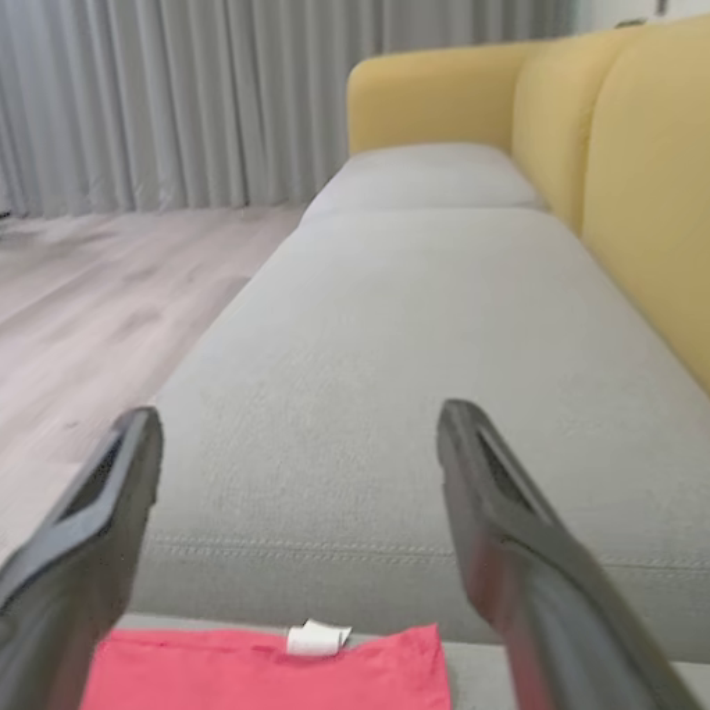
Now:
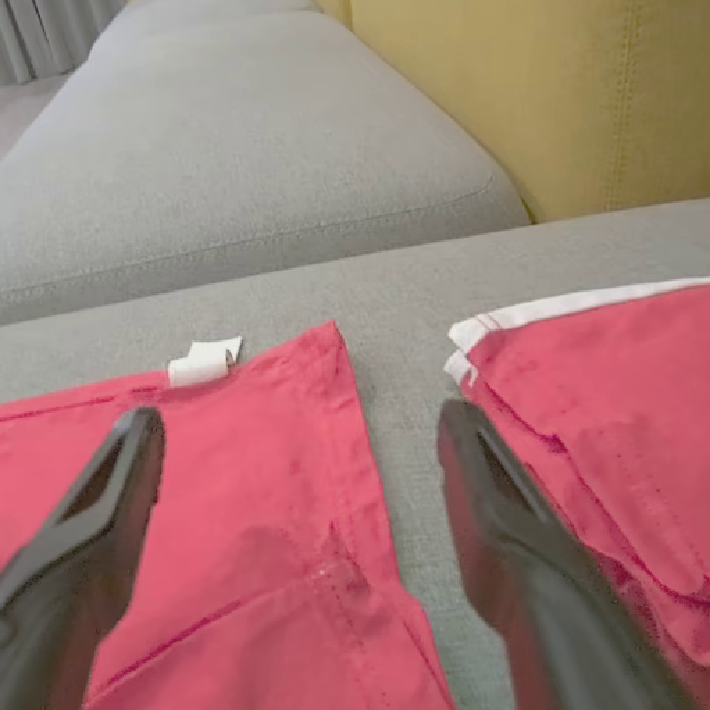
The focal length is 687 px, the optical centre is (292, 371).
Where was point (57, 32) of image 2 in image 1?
[277, 164]
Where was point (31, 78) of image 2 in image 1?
[244, 204]
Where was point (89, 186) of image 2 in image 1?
[285, 424]
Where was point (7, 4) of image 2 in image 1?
[239, 137]
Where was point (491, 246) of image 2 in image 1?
out of view
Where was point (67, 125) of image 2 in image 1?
[273, 319]
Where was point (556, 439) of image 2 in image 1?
out of view
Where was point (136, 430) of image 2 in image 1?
on the gripper
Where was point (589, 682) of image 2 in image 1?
on the gripper
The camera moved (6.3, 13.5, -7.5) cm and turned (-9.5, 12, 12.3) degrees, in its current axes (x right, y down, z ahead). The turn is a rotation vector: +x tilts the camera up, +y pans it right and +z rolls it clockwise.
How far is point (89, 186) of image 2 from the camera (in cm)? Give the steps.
In image 1: (285, 424)
Lens distortion: small
Corrected for the turn = (285, 424) rotated by (9.5, -12, -12.3) degrees = (139, 326)
Parallax in y = 326 - 186 = 140 px
Pixels from centre = 326 - 371 = -45 px
Depth = (focal length * move down - pixels from centre * move ahead) / parallax = (687 * 13.5 - (-45) * (-7.5)) / 140 = (9274.5 - 337.5) / 140 = 8937 / 140 = 63.8 cm
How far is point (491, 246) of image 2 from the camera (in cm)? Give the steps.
In image 1: out of view, so can't triangulate
Depth by eye ~ 39.9 cm
